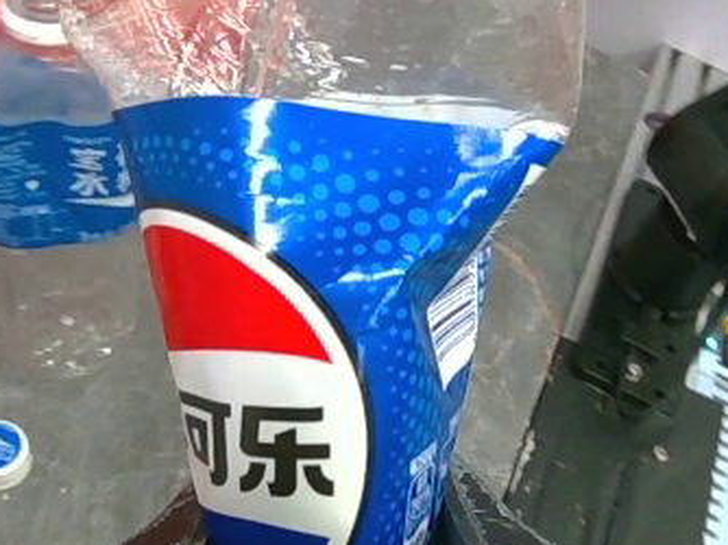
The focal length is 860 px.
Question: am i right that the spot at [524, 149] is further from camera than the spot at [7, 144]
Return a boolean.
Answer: False

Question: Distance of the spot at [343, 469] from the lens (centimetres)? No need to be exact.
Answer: 10 cm.

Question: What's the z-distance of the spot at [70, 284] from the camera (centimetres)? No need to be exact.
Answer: 39 cm.

